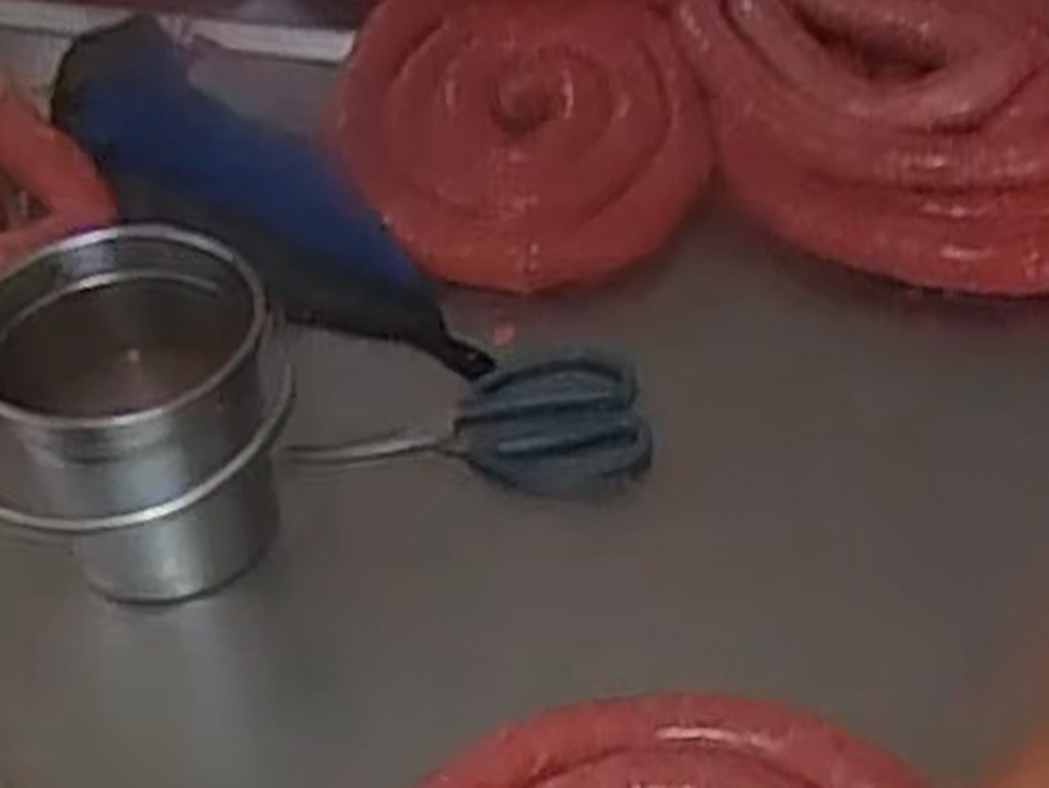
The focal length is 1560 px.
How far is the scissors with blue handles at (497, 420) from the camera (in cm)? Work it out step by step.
Endpoints: (286, 456), (641, 397)
Physical size ≈ 19.5 cm
Apparent size = √((641 − 286)² + (456 − 397)²) = 360 px
Distance = focal length × physical size / apparent size = 1560 × 19.5 / 360 = 84.5 cm
